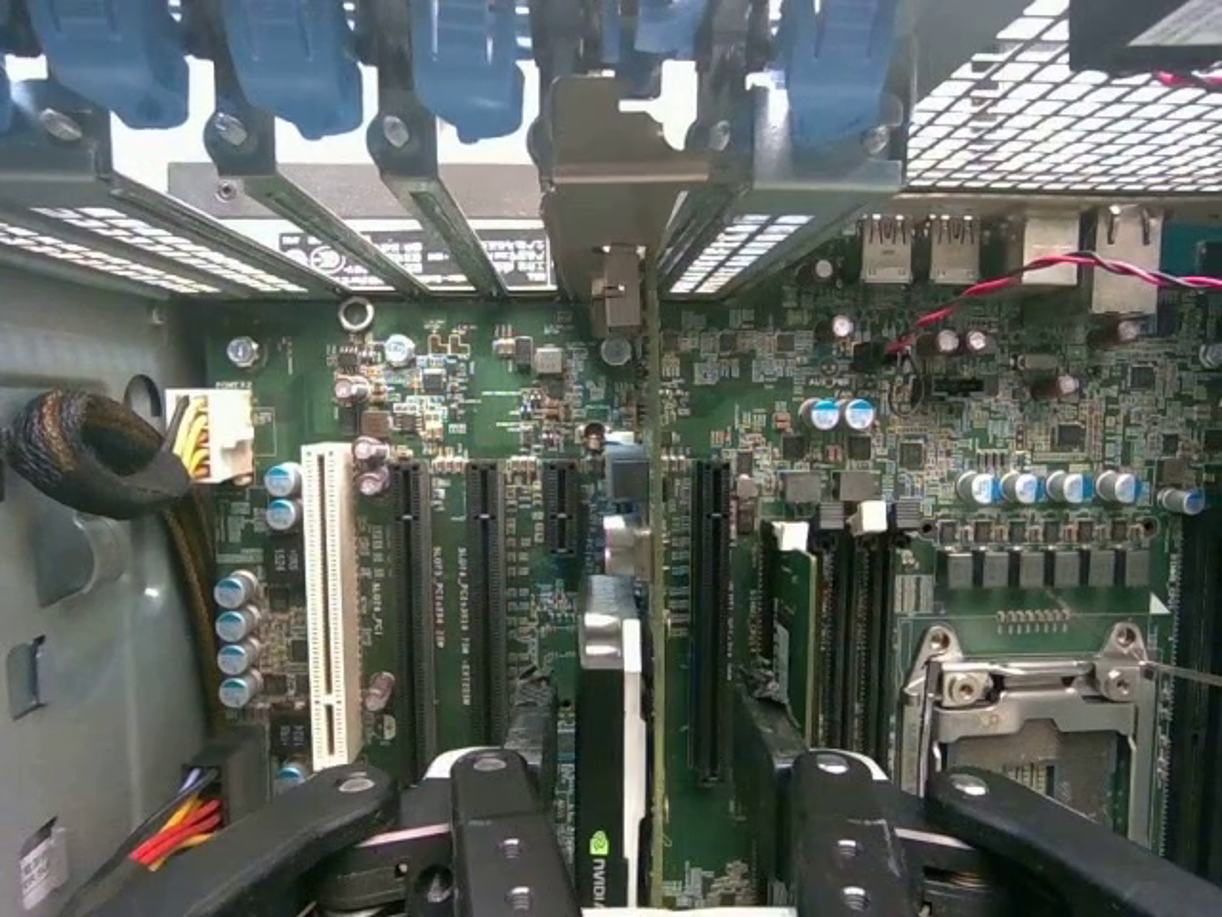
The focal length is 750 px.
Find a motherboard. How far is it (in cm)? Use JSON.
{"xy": [860, 507], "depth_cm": 19.5}
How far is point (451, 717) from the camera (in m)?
0.210
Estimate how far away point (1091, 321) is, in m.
0.207
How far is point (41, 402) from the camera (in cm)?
14.3
